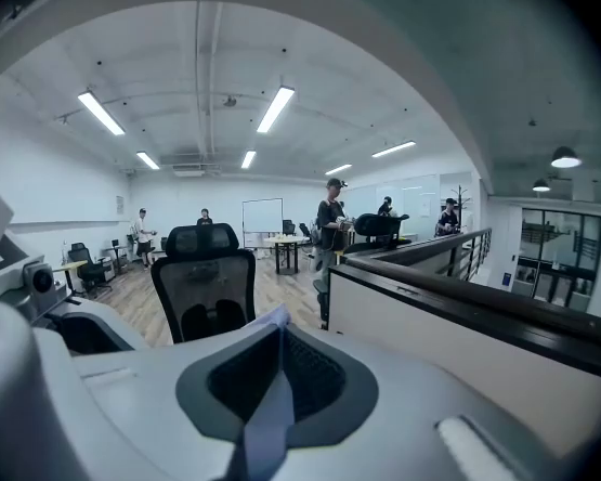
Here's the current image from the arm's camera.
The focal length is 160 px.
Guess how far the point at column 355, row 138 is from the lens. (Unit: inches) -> Roughly 172.1 in.
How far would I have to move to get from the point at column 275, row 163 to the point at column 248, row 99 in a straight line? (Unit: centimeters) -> Best guess: 302.4 cm.
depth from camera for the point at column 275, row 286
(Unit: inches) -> 108.9 in.
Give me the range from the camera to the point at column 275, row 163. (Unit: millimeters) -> Maybe 5567 mm.
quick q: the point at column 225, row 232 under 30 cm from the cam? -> nope
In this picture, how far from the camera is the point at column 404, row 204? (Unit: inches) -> It's 170.1 in away.
